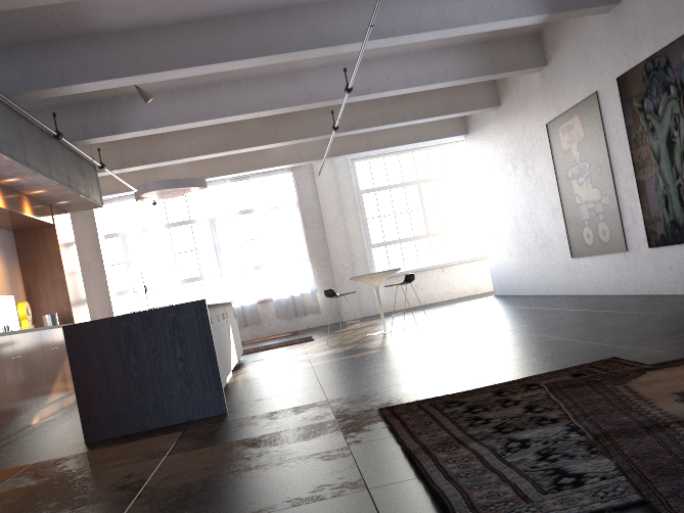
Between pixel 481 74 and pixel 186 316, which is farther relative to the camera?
pixel 481 74

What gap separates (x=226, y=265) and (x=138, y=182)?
11.5 feet

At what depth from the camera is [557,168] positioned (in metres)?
13.6

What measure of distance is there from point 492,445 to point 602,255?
8.95 metres

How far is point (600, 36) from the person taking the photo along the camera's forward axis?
11095 millimetres

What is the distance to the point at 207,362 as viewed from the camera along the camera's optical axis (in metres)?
7.57

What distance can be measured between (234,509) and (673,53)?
7359 millimetres

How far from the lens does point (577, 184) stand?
1288 cm

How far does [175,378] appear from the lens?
755 centimetres

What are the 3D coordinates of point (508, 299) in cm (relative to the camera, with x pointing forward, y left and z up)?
(1636, -305, -79)

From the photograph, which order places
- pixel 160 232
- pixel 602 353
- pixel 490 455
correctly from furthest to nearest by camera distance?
pixel 160 232 → pixel 602 353 → pixel 490 455

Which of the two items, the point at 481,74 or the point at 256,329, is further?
the point at 256,329

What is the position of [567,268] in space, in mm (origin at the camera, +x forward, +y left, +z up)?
(14015, -3558, -184)

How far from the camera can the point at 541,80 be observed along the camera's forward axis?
13.7m

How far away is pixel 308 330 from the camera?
20.2 metres

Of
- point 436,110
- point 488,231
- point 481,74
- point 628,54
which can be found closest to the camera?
point 628,54

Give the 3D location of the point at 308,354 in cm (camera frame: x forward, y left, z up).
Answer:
(1266, 46, -136)

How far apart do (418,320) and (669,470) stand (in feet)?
41.3

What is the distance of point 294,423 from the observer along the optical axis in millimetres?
6151

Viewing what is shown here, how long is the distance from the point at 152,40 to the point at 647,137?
563 cm

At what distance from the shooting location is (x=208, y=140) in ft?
51.8

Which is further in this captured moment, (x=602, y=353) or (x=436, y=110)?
(x=436, y=110)

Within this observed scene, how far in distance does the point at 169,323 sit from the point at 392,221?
47.9ft
